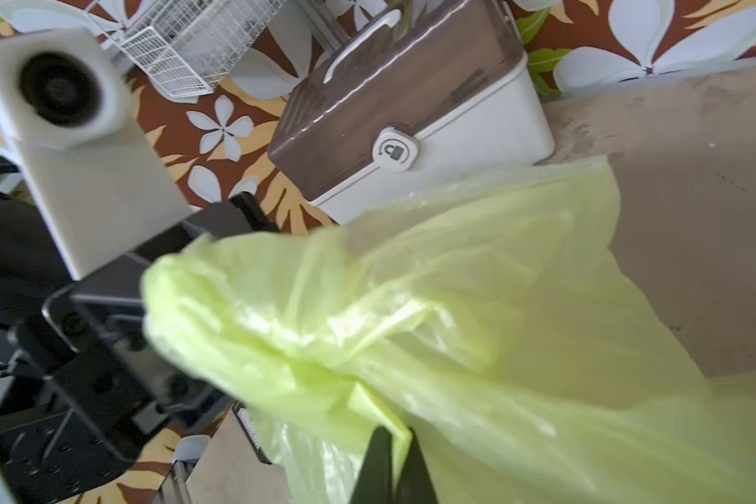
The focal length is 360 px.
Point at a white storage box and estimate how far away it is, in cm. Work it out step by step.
Location: (419, 109)
Endpoints: (290, 179), (519, 40)
Apparent size = √((519 - 290)² + (179 - 40)²) = 268 px
Real size ≈ 31.0 cm
Depth = focal length · real size / apparent size = 360 · 31.0 / 268 = 41.6 cm
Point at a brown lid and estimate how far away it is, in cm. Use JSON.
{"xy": [441, 45], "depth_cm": 36.2}
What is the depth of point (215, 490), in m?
0.522
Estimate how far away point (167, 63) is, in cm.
44.7
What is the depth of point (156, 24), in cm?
50.1
